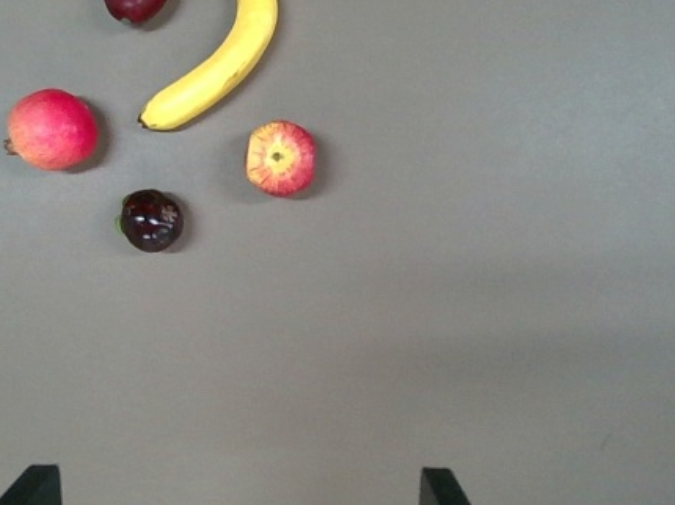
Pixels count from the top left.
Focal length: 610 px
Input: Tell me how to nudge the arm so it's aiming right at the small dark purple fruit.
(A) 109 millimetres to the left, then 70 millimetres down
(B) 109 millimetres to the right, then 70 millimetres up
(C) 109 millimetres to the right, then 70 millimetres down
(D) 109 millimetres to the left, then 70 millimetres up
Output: D
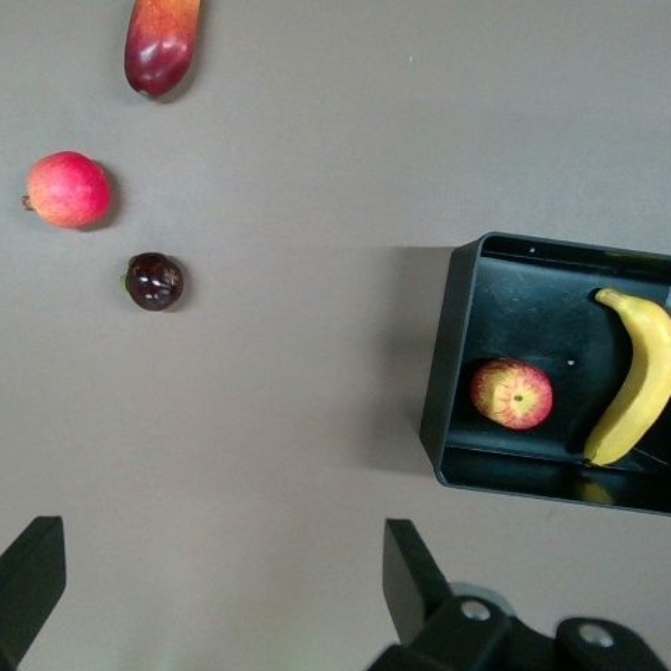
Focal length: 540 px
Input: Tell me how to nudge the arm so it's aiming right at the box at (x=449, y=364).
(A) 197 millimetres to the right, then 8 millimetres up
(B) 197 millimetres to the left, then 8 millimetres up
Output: A
